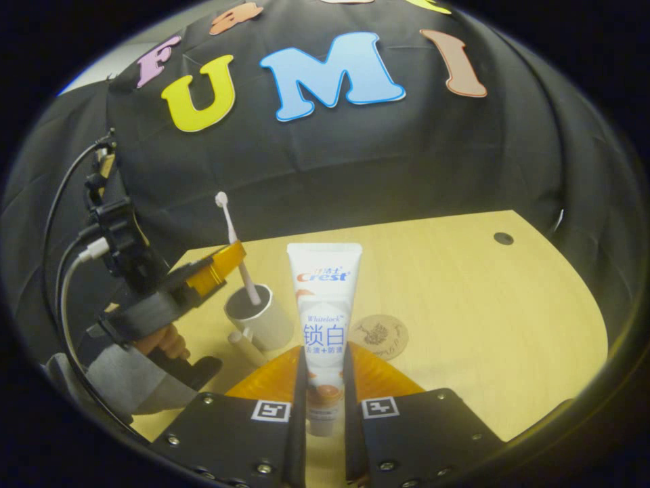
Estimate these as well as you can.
Tell me which of point (371, 235) and point (191, 347) sits nearer to the lens. Answer in JSON.
Answer:
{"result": "point (191, 347)"}
which of point (204, 333) and point (429, 382) does the camera see from farther away
Answer in JSON.
Answer:
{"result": "point (204, 333)"}
Camera distance of point (226, 363)? In centimeters, please. Answer in JSON.
Answer:
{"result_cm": 27.2}
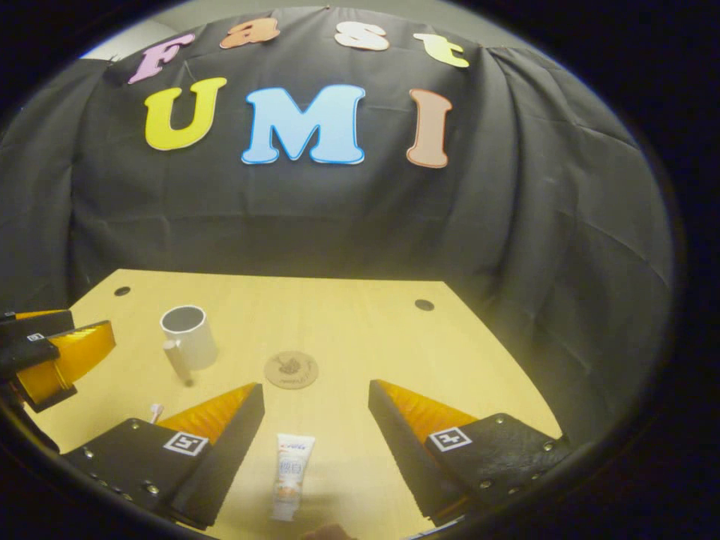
Tell me which of point (170, 356) and point (421, 148) sits nearer to the lens. Answer in JSON.
Answer:
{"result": "point (170, 356)"}
which of point (265, 402) and point (202, 166) does the camera see from farther away
Answer in JSON.
Answer:
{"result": "point (202, 166)"}
Camera distance of point (298, 394)? In centimeters, please. Answer in JSON.
Answer:
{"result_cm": 30.4}
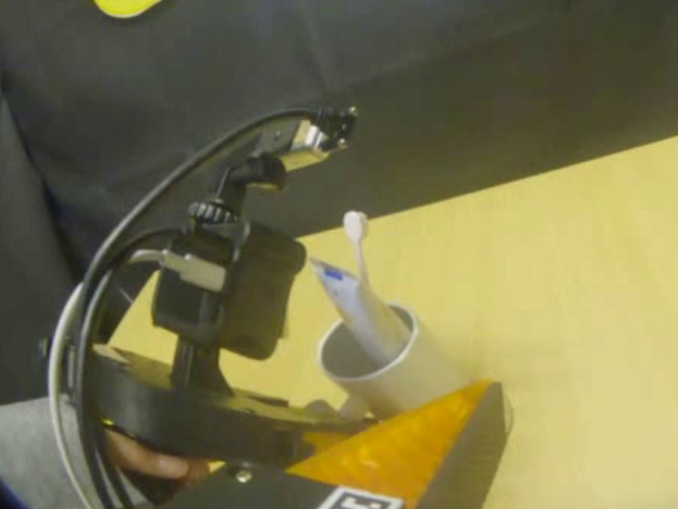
Tell me which of point (641, 317) and point (334, 259) sits nearer to the lens. Answer in JSON.
Answer:
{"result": "point (641, 317)"}
which of point (601, 482) and point (597, 54) does the camera see from farther away
Answer in JSON.
Answer:
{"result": "point (597, 54)"}
Camera distance of point (354, 34)? In centimeters, please. Answer in JSON.
Answer:
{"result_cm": 60.2}
